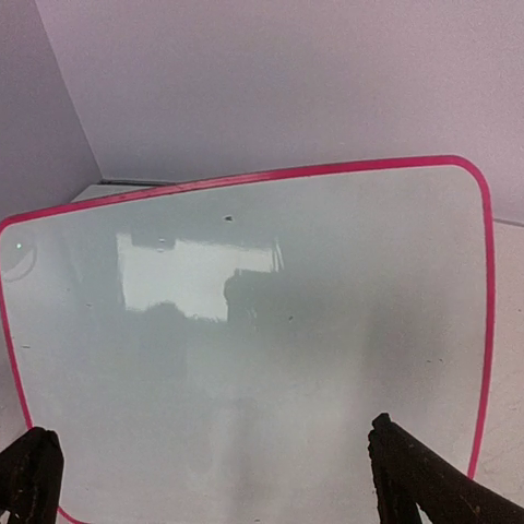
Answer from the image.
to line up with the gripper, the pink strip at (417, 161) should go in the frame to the left.
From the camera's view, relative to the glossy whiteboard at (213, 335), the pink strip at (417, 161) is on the right.
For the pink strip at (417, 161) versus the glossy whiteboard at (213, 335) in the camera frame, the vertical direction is up.
